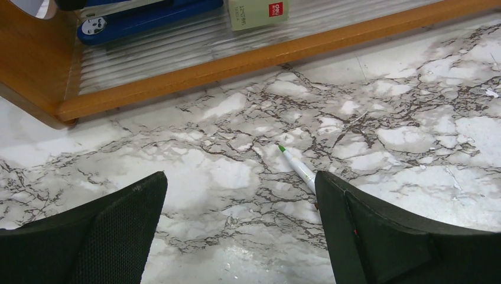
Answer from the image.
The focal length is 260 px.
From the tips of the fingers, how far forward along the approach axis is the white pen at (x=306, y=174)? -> approx. 2.0 centimetres
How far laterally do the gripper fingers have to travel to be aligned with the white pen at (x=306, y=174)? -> right: 4.6 centimetres
